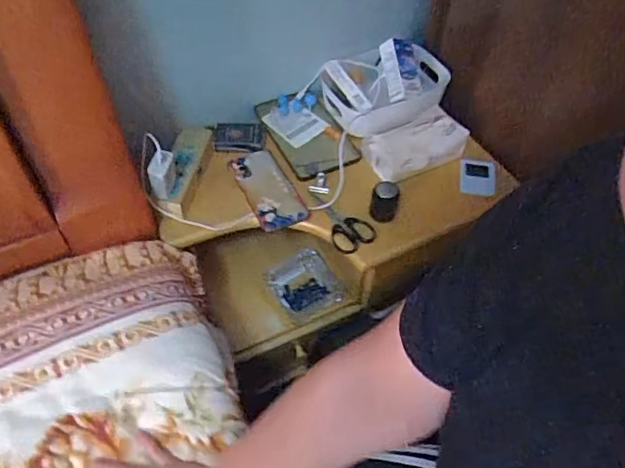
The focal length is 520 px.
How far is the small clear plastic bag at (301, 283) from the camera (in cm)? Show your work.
Opposite edges: (292, 256), (324, 309)
Actual span: about 10.6 cm
Span in the image = sqrt((324 - 292)^2 + (309 - 256)^2) = 62 px
Depth = focal length * actual span / span in the image = 520 * 10.6 / 62 = 88.9 cm
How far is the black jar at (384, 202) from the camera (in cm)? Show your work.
Opposite edges: (384, 181), (384, 223)
Actual span: about 6.2 cm
Span in the image = 223 - 181 = 42 px
Depth = focal length * actual span / span in the image = 520 * 6.2 / 42 = 76.8 cm
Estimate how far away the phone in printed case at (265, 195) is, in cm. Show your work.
Opposite edges: (247, 154), (289, 227)
Actual span: about 13.4 cm
Span in the image = sqrt((289 - 247)^2 + (227 - 154)^2) = 84 px
Depth = focal length * actual span / span in the image = 520 * 13.4 / 84 = 83.0 cm
